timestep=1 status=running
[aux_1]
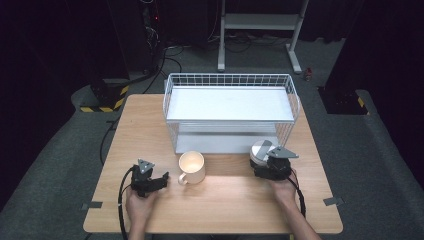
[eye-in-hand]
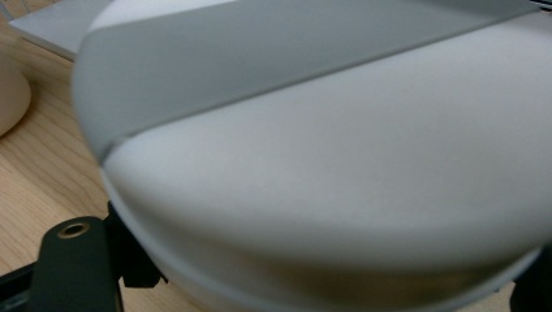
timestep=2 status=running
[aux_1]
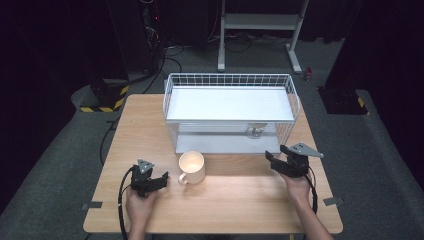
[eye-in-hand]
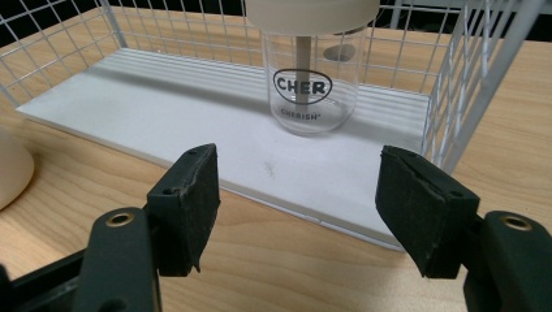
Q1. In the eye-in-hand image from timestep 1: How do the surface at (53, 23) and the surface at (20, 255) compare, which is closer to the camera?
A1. The surface at (20, 255), by the look of it.

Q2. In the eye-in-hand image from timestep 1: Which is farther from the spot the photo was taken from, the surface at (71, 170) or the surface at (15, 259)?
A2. It would be the surface at (71, 170).

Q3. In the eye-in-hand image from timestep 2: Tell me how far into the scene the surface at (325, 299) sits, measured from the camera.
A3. Close to 0.156 m.

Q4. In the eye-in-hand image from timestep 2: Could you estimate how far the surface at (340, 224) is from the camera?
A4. 0.177 m.

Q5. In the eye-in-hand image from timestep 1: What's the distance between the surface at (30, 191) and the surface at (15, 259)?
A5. I'd say 0.039 m.

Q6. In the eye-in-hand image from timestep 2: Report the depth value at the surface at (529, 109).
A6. About 0.251 m.

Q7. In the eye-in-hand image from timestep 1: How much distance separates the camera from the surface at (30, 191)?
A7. Somewhere near 0.158 m.

